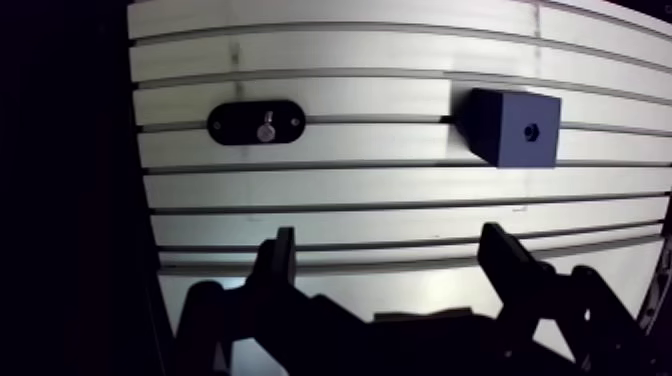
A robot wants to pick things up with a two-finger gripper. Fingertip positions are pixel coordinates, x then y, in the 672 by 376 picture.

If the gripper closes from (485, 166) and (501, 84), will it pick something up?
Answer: Yes

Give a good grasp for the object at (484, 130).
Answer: [[482, 164], [511, 85]]

